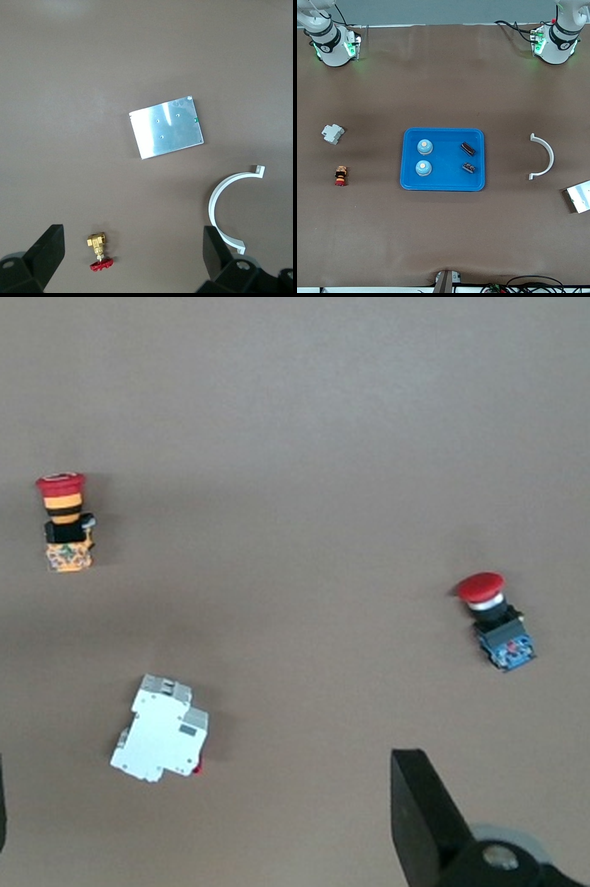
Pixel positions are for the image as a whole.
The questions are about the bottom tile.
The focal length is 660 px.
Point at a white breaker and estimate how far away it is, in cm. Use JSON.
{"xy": [160, 731], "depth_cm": 54.6}
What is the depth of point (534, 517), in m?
0.555
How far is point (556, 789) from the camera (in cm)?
59.4
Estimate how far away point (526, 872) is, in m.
0.100
